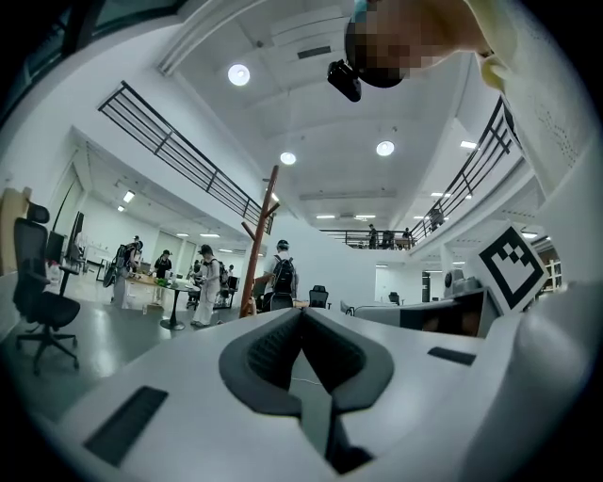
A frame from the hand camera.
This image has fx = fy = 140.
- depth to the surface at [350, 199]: 7.69 m
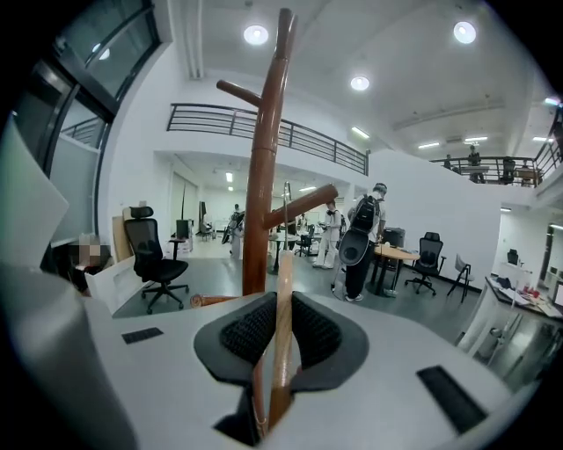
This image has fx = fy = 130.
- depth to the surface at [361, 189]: 4.81 m
